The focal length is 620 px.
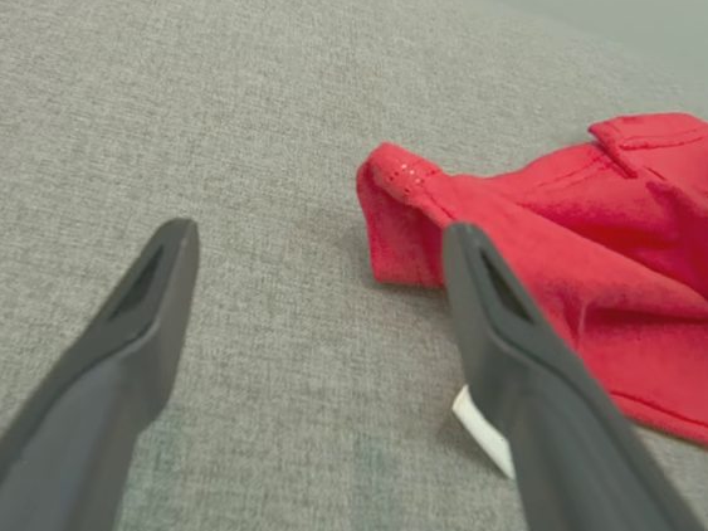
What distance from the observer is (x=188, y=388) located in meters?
0.142

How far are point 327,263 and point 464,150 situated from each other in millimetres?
87

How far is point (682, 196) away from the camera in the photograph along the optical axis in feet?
0.643

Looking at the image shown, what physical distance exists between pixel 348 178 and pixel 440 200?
0.053m

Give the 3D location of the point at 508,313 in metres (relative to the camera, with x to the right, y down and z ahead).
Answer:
(0.021, 0.006, 0.086)

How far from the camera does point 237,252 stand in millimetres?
169

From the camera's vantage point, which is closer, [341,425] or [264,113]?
[341,425]

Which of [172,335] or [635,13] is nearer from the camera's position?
[172,335]

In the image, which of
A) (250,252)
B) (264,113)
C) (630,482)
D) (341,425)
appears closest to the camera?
(630,482)

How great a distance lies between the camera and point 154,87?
19.8 cm

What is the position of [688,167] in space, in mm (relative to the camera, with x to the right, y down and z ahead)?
(134, -40, 252)

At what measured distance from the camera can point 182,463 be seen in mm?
133

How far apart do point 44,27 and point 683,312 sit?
233mm

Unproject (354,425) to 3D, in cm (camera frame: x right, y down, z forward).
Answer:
(0.0, 3.8, 15.1)

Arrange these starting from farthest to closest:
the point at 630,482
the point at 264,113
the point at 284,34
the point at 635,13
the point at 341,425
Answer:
1. the point at 635,13
2. the point at 284,34
3. the point at 264,113
4. the point at 341,425
5. the point at 630,482

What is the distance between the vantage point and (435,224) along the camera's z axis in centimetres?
16.3

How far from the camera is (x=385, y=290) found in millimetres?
179

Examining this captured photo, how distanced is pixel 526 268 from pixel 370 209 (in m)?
0.042

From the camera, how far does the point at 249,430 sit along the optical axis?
0.142 meters

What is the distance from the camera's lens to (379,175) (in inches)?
6.27

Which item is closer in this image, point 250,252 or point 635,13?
point 250,252

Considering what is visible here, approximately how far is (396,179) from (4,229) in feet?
0.334

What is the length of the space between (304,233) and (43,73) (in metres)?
0.102
